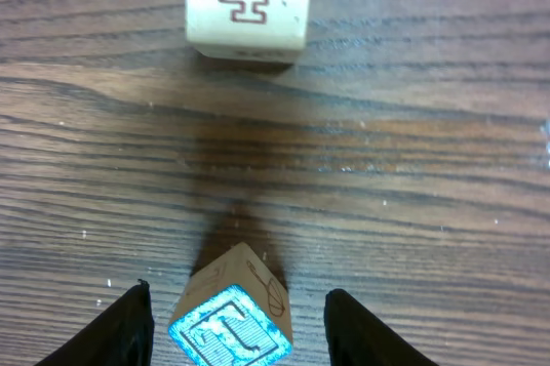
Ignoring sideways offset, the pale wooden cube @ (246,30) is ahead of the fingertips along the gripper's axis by 0.019 meters.
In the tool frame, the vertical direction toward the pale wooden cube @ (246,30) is up.
